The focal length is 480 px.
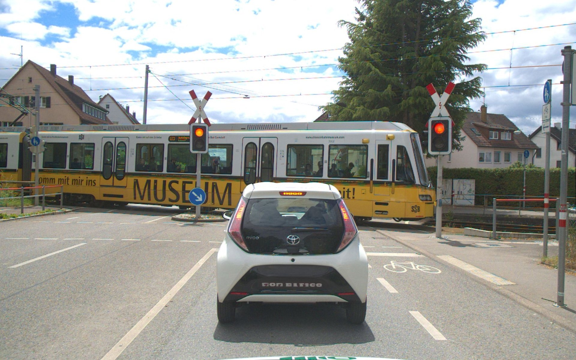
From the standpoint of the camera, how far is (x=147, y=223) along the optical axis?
15.6m

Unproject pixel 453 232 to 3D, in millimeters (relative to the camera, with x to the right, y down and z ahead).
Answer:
(5459, 1788, 16497)

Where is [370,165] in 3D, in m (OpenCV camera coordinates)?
(3.07, -0.44, 19.14)

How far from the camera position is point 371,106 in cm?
2585

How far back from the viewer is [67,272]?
25.6 feet

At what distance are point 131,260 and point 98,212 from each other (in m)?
13.1

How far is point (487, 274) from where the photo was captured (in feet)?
26.4

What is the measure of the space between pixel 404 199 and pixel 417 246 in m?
5.85

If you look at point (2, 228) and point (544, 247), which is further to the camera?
point (2, 228)

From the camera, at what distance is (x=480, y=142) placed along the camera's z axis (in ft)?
189

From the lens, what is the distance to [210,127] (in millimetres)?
17286

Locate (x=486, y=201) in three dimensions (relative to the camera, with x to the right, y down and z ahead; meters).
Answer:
(9.05, 1.07, 22.67)

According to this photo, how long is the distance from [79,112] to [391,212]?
156 ft

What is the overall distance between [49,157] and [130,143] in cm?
602

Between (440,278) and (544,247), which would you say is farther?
(544,247)

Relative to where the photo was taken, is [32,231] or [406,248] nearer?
[406,248]

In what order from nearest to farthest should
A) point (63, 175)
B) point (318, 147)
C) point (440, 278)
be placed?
point (440, 278) < point (318, 147) < point (63, 175)

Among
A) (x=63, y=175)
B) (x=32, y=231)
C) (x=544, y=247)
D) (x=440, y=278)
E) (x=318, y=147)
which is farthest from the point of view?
(x=63, y=175)

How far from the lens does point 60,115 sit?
174ft

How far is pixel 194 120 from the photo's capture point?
674 inches

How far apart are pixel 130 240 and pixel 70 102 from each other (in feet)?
160

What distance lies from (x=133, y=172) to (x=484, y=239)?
48.8 ft

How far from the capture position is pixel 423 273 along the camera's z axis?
8.08 metres
